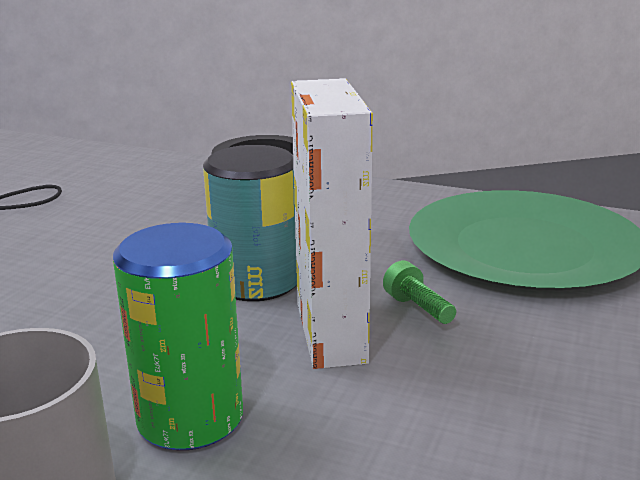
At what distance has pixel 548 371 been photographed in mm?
523

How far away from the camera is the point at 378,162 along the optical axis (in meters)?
3.19

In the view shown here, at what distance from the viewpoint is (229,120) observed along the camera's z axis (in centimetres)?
296.1

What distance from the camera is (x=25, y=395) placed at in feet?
1.41

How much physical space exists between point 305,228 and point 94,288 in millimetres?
225

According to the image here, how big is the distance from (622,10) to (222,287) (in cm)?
322.2

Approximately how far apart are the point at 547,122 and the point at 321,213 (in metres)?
3.05

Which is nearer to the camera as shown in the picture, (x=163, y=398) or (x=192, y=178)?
(x=163, y=398)

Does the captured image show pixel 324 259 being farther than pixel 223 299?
Yes

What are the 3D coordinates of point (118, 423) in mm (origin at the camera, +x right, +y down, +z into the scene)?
(-126, 114, 479)

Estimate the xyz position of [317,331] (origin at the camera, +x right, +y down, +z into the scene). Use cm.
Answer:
(-0.2, 6.2, 51.6)

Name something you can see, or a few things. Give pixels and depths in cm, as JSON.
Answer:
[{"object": "box", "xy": [333, 219], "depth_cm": 48.4}, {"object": "bolt", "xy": [412, 289], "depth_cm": 59.0}]

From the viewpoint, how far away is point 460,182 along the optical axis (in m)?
3.20

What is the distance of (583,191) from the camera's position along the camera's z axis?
3086 millimetres

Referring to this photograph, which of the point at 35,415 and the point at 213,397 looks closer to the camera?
the point at 35,415

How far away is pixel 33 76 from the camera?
2.72 m

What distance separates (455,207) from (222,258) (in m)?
0.39

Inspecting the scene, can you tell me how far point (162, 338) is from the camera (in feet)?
1.37
